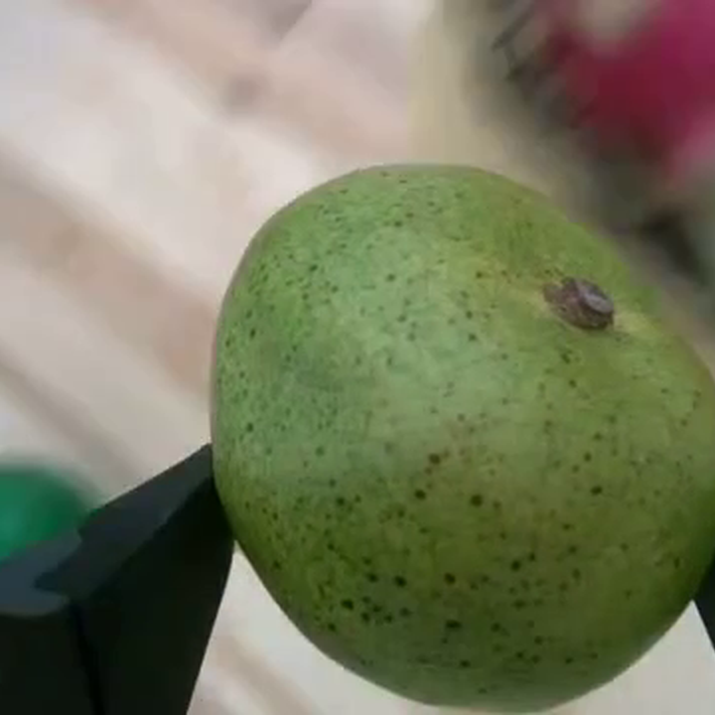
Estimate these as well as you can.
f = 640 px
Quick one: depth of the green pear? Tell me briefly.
About 6.5 cm from the camera.
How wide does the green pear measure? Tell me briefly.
Somewhere near 6.2 cm.
